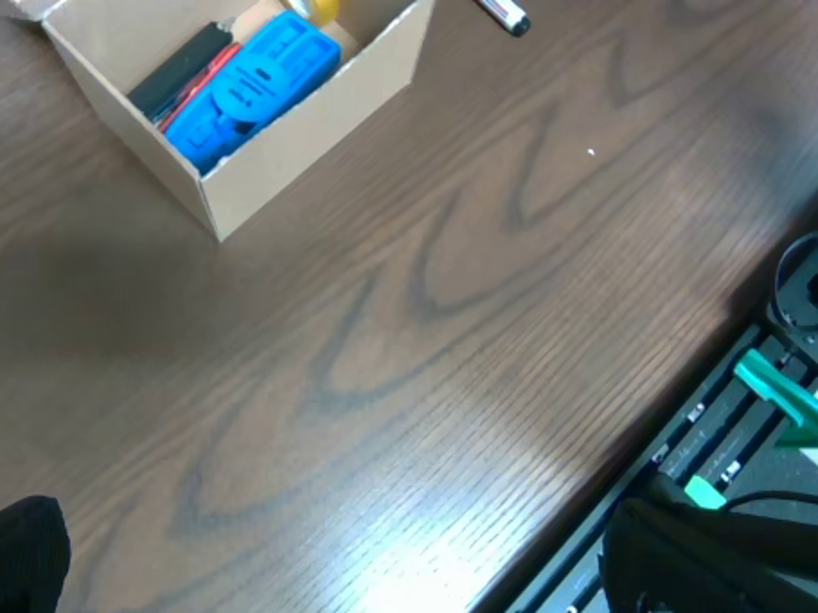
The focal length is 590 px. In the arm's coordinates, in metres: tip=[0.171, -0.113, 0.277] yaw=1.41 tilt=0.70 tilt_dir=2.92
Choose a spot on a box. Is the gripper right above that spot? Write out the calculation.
Box: at (115, 36)
Spot straight below the gripper: (303, 484)
Error right in the picture ~ -0.128 m
Error up in the picture ~ 0.280 m
Picture right, in the arm's axes = (cos(yaw), sin(yaw)) = (cos(1.41), sin(1.41)) = (0.160, 0.987)
Picture up, in the arm's axes = (-sin(yaw), cos(yaw)) = (-0.987, 0.160)
Move = error right * picture right + error up * picture up = -0.128 * (0.160, 0.987) + 0.280 * (-0.987, 0.160) = (-0.297, -0.082) m
New position = tip + move = (0.171, -0.113) + (-0.297, -0.082) = (-0.126, -0.195) m
Length of the move = sqrt((-0.297)**2 + (-0.082)**2) = 0.308 m
Lined up (within 0.02 m)? 0.308 >= 0.02, so no
